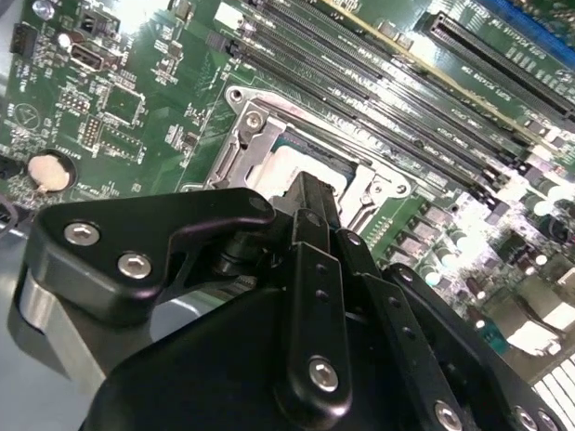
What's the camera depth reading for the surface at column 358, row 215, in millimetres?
193
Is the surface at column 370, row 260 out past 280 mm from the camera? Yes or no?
no
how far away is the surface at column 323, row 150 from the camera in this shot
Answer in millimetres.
178
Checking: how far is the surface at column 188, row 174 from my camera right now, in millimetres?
189
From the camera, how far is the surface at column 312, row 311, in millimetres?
76
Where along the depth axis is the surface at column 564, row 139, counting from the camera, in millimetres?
179
